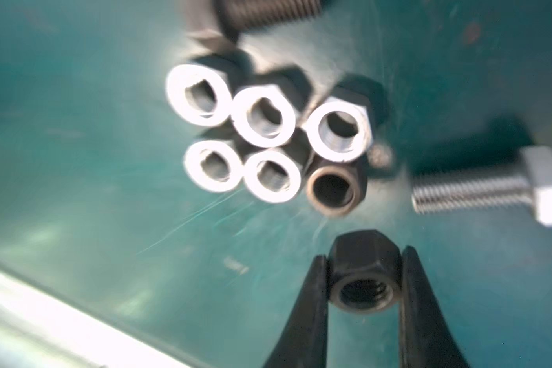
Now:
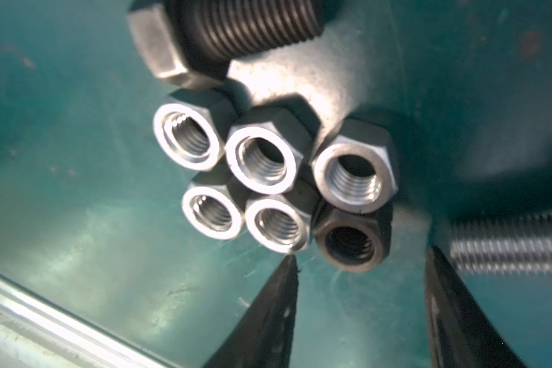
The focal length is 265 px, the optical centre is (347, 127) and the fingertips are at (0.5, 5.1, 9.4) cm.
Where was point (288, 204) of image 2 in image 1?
[284, 155]
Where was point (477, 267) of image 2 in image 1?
[431, 206]
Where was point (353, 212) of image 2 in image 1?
[337, 161]
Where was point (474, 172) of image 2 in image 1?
[431, 134]
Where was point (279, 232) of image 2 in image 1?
[271, 186]
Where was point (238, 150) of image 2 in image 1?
[246, 107]
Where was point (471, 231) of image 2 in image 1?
[428, 179]
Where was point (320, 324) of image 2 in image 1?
[301, 278]
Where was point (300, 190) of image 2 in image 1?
[293, 147]
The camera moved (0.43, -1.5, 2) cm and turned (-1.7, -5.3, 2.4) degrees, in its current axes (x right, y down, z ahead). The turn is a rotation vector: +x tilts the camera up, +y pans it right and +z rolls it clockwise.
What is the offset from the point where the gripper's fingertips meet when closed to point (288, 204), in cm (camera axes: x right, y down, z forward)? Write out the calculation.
Match in image 1: (284, 155)
Lens distortion: small
Corrected for the turn = (284, 155) rotated by (1.7, 5.3, -2.4) degrees = (311, 149)
Disparity in y = 149 - 204 = -55 px
Pixels from centre = 149 - 127 = 22 px
Depth = (focal length * move down - pixels from centre * move ahead) / disparity = (265 * (-1.5) - 22 * 2) / (-55) = (-397.5 - 44) / (-55) = -441.5 / (-55) = 8.0 cm
Right of the camera = (x - centre x) * depth / focal length = (288 - 347) * 8.0 / 265 = -1.8 cm
Down from the camera = (y - centre y) * depth / focal length = (204 - 127) * 8.0 / 265 = 2.3 cm
Offset = (right, down, depth) - fingertips = (-1.8, 2.3, 8.0) - (0.5, 5.1, 9.4) = (-2.3, -2.8, -1.4) cm
Between the fingers? no
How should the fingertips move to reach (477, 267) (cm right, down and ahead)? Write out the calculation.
Match in image 1: (431, 206)
Lens distortion: small
Corrected for the turn = (431, 206) rotated by (1.7, 5.3, -2.4) degrees = (461, 196)
Disparity in y = 196 - 267 = -71 px
Pixels from centre = 196 - 127 = 69 px
Depth = (focal length * move down - pixels from centre * move ahead) / disparity = (265 * (-1.5) - 69 * 2) / (-71) = (-397.5 - 138) / (-71) = -535.5 / (-71) = 7.5 cm
Right of the camera ~ 3.7 cm
Down from the camera ~ 3.7 cm
Offset = (right, down, depth) - fingertips = (3.7, 3.7, 7.5) - (0.5, 5.1, 9.4) = (3.2, -1.4, -1.9) cm
Between the fingers? no
